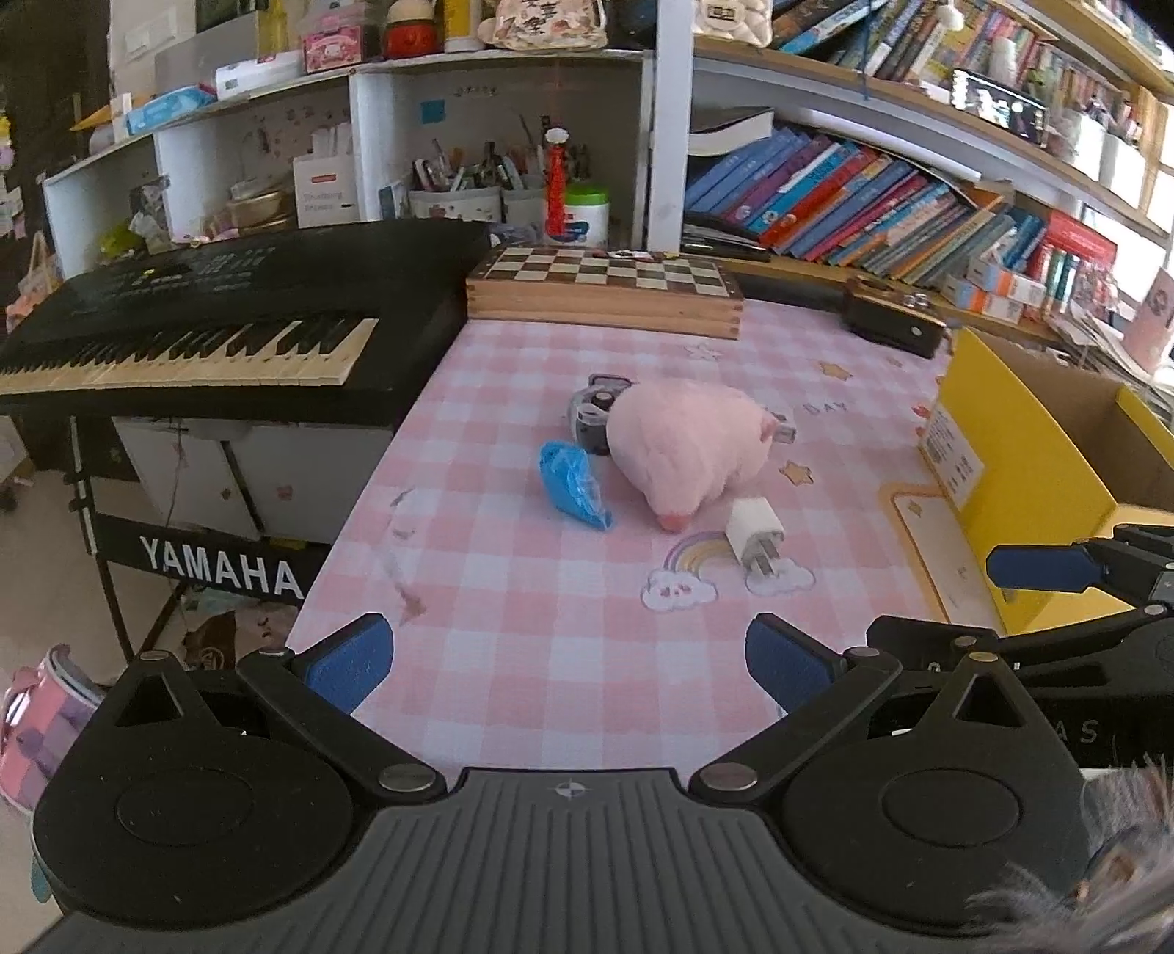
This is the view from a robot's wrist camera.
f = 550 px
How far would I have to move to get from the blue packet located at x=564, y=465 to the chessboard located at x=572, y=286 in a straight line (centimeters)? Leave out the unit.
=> 28.5
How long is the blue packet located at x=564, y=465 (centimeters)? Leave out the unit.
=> 5.2
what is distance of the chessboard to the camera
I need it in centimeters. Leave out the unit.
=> 52.5
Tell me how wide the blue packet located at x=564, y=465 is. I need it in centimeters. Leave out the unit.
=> 3.0
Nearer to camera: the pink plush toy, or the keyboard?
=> pink plush toy
